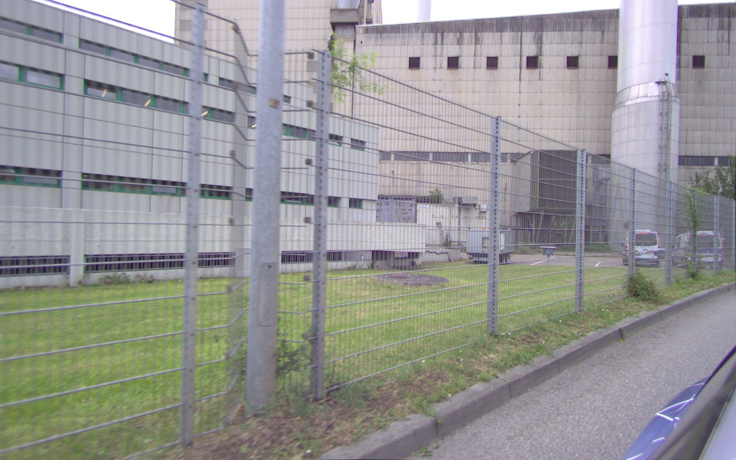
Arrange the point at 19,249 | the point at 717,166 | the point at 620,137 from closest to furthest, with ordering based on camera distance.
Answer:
the point at 19,249 → the point at 620,137 → the point at 717,166

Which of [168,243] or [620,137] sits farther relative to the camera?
[620,137]

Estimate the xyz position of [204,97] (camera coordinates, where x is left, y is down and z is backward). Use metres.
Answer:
(0.90, -0.70, -2.16)

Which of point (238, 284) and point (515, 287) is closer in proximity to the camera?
point (515, 287)

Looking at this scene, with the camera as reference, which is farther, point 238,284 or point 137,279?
point 137,279

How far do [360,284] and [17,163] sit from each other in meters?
15.3

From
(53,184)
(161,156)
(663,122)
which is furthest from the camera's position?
(663,122)

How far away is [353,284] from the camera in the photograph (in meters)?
10.8

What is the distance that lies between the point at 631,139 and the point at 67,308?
4882 cm

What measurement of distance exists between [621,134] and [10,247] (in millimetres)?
50579

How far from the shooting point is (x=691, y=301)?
24.9 feet

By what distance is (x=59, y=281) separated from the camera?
1276 centimetres

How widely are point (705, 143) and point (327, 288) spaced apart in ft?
187

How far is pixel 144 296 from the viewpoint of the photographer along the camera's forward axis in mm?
10516

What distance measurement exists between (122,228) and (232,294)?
6.57 m

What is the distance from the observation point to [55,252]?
12679 millimetres

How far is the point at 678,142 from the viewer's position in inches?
1546

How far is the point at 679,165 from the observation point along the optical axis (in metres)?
39.3

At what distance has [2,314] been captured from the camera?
26.7 feet

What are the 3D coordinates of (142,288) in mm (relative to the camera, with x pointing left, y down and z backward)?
(7300, 2015, -12594)

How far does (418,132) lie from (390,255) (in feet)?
63.0

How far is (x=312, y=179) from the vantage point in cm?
2444

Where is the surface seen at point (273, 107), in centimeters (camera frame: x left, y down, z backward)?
(59, -75, -252)
